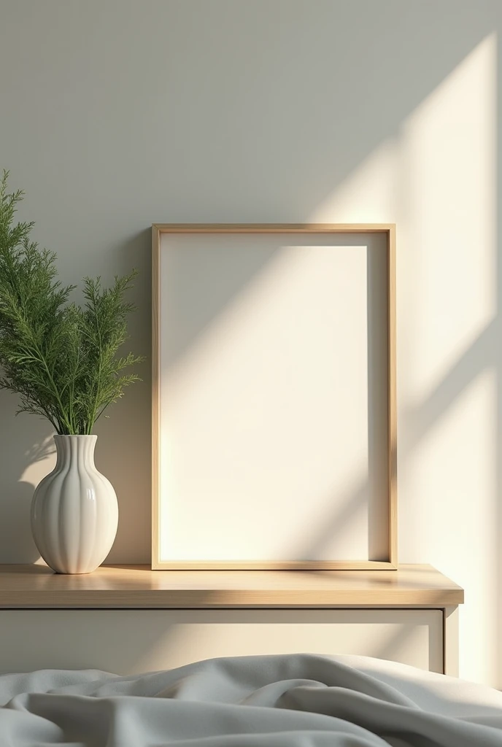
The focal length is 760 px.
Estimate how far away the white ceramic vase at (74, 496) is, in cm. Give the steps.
Endpoints: (74, 435), (74, 574)
Actual size ~ 32.4 cm
Size in pixels = 574 - 435 = 139 px
Distance = focal length * actual size / size in pixels = 760 * 32.4 / 139 = 177.2 cm
